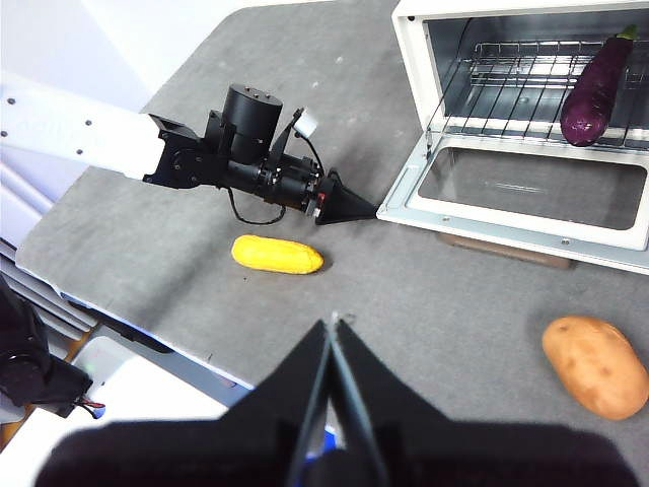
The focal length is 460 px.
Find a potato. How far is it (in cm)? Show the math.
Position in the image: (595, 362)
Edge pixels: (565, 385), (630, 344)
Apparent span = √((630 - 565)² + (385 - 344)²) = 77 px
Real span ≈ 6.1 cm
Distance from the camera = focal length · real span / apparent span = 460 · 6.1 / 77 = 36.4 cm
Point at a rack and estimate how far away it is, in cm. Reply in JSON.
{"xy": [508, 91], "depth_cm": 61.1}
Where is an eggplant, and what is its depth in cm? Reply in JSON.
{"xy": [586, 111], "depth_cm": 42.8}
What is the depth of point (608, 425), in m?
0.384
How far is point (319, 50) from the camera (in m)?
0.877
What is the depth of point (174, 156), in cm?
45.7
